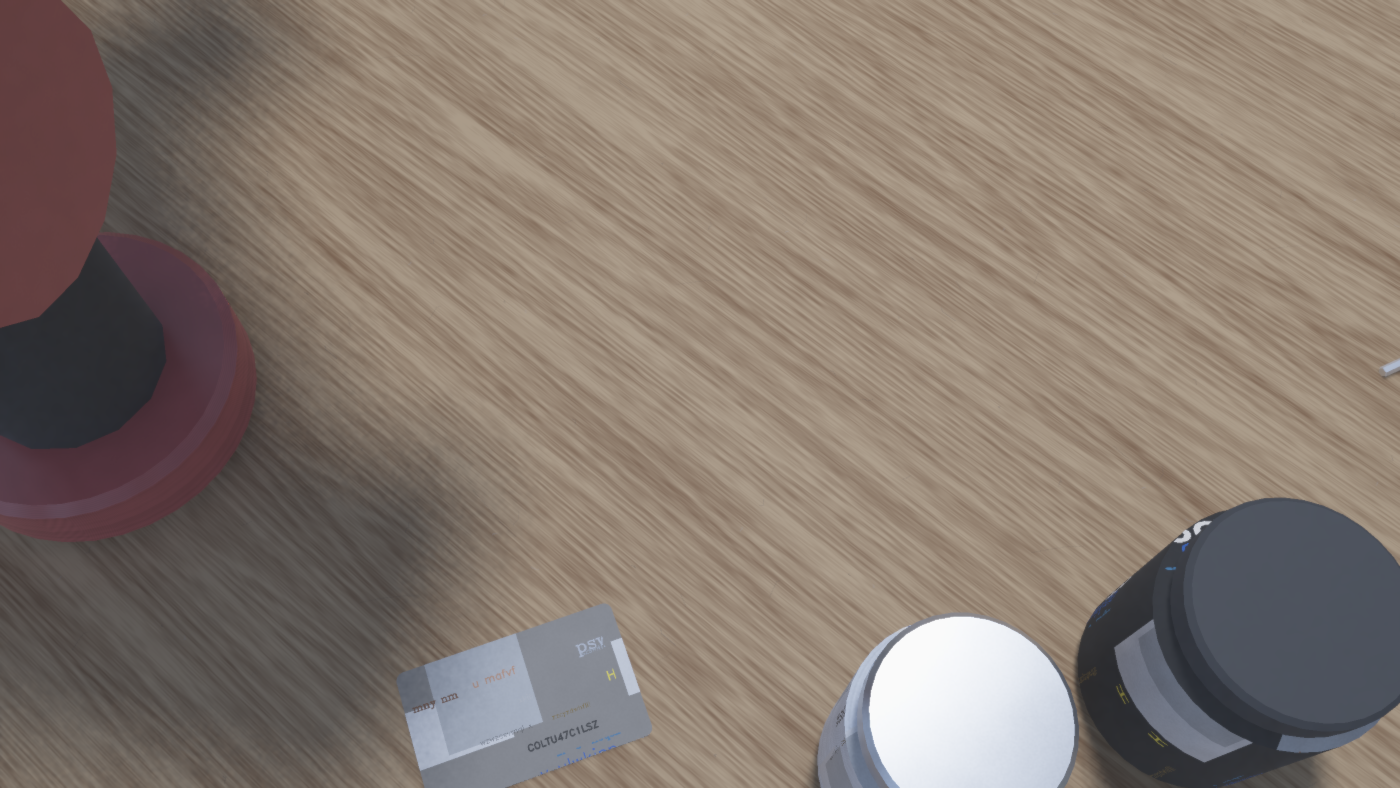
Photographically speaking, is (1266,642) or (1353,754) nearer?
(1266,642)

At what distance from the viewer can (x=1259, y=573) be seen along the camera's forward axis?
39.8 centimetres

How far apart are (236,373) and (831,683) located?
0.866 ft

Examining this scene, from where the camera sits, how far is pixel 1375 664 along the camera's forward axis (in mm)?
386

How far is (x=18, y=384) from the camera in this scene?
1.413 feet

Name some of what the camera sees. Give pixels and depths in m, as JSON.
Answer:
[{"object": "jar", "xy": [1246, 645], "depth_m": 0.388}]

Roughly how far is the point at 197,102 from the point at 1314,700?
0.524 meters

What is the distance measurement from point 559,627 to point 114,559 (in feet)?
0.584

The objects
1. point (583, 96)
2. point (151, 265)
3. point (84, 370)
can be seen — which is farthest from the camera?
point (583, 96)

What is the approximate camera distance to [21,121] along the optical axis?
0.351 m

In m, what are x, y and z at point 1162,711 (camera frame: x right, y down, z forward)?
(0.155, 0.106, 0.421)

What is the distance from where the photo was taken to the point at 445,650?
0.486 meters

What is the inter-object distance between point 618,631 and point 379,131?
0.865 feet

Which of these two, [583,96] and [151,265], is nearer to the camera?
[151,265]

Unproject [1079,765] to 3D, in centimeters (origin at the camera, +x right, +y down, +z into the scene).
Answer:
(14.3, 14.0, 47.5)

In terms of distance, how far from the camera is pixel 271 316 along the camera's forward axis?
0.544 m

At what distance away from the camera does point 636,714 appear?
477 millimetres

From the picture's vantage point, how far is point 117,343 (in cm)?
45.6
